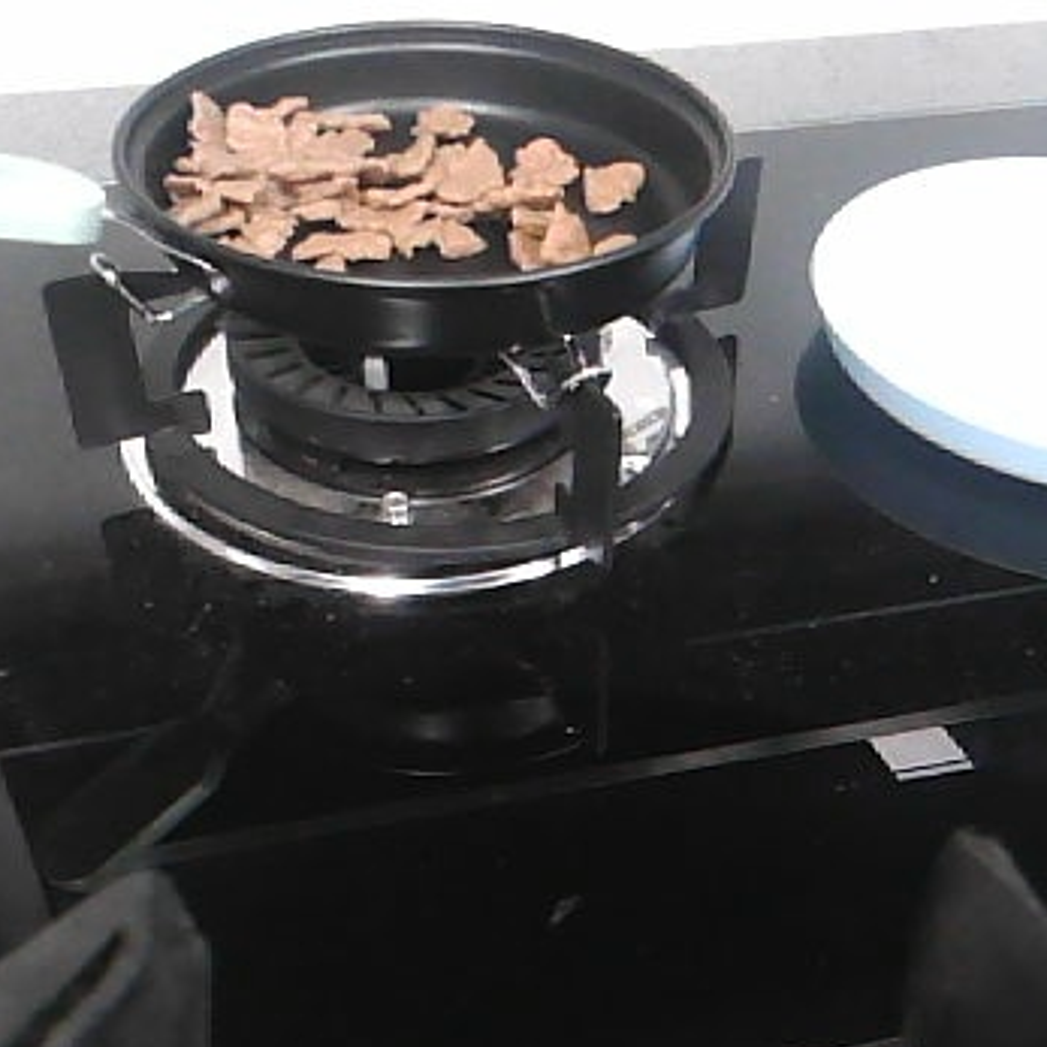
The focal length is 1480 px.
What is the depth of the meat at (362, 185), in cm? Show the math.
Actual size ≈ 12.8 cm
Edges: (167, 177), (631, 196)
Size in the image = √((631 − 167)² + (196 − 177)²) = 464 px
Depth = focal length × actual size / size in the image = 1480 × 12.8 / 464 = 40.8 cm
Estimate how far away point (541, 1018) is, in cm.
30.1
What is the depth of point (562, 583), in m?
0.397
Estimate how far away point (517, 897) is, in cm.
32.2
